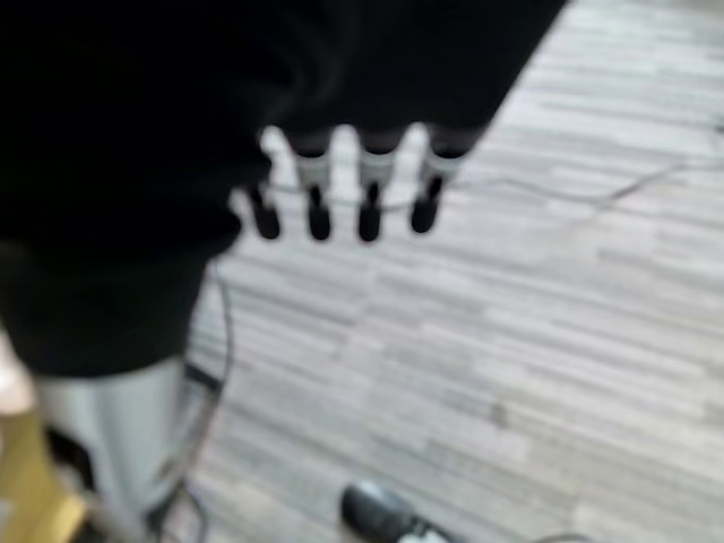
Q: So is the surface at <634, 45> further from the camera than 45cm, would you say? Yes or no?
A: Yes
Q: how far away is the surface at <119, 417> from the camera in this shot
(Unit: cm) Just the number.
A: 8.0
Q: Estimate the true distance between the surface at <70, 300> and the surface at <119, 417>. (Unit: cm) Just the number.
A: 3.2
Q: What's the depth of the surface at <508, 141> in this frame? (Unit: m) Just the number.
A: 0.900
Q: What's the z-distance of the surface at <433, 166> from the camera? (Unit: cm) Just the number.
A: 12.7
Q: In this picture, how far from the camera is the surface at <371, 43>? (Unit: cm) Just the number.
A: 7.0
